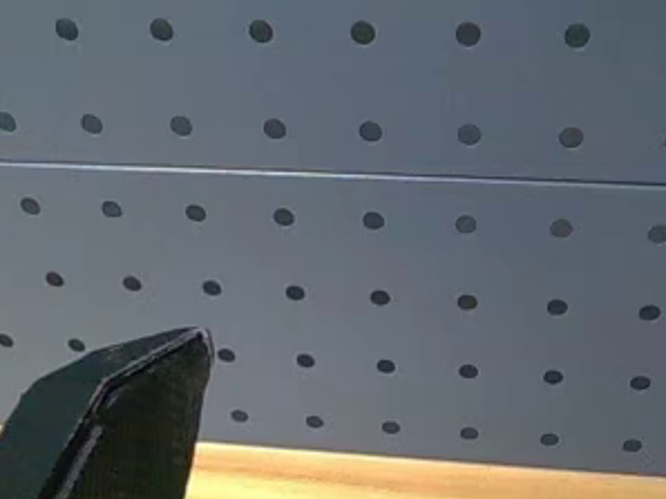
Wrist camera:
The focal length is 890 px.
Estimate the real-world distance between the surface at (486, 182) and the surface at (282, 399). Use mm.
109

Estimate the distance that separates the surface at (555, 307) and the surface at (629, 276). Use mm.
24

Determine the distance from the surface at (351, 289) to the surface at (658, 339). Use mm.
93

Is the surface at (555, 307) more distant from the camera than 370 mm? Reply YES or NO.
NO.

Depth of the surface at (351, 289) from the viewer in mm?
270

